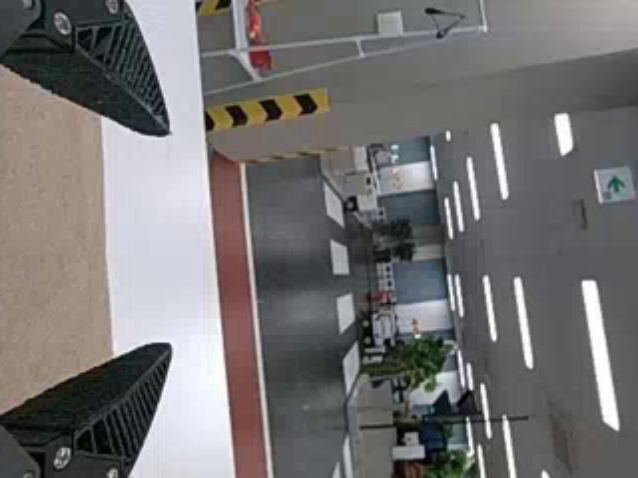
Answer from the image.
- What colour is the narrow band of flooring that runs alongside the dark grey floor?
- The narrow band of flooring is reddish-brown.
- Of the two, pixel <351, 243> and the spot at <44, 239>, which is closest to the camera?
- the spot at <44, 239>
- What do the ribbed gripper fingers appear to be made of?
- Plastic or rubber
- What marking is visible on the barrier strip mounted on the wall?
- The strip bears a repeating pattern of black and yellow chevrons.
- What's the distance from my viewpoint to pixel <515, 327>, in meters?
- 6.70 meters
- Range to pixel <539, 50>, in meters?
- 2.01 meters
